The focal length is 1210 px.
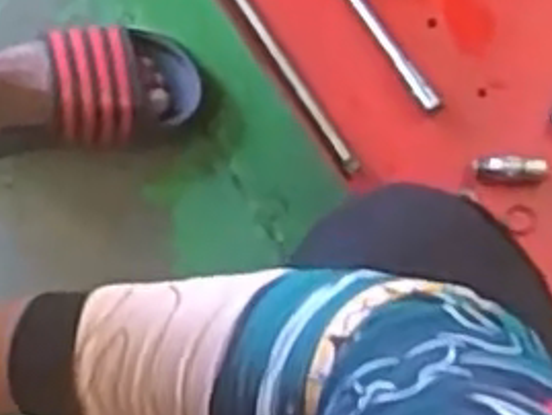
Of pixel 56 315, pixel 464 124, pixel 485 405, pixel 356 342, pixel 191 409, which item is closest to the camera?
pixel 485 405

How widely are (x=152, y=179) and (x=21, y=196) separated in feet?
0.430

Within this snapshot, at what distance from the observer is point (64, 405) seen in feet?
2.057

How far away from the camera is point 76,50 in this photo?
1155mm

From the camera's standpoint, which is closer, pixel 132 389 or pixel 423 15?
pixel 132 389

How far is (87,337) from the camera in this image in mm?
606

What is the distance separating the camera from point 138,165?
47.33 inches

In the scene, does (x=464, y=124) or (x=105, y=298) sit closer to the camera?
(x=105, y=298)

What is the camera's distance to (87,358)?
0.602 m

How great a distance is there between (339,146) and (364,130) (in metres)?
0.026

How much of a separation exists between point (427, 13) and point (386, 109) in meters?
0.092

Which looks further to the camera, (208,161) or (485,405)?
(208,161)

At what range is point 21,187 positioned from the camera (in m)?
1.210

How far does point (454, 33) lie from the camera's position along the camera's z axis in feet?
3.335

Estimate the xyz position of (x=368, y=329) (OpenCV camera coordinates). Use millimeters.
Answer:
(39, 51, 508)

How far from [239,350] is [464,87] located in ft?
1.670

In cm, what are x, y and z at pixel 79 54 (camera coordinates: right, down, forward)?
(-18.2, -14.1, 115.4)

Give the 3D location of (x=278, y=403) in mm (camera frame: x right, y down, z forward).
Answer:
(1, 86, 530)

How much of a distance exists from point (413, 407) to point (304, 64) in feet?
2.025

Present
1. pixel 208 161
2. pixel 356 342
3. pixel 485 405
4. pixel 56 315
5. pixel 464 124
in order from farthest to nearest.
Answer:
pixel 208 161 > pixel 464 124 > pixel 56 315 > pixel 356 342 > pixel 485 405

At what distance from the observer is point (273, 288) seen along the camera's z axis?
0.560 meters

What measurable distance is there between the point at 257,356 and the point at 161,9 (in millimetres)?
735

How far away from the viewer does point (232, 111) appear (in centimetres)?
119.5
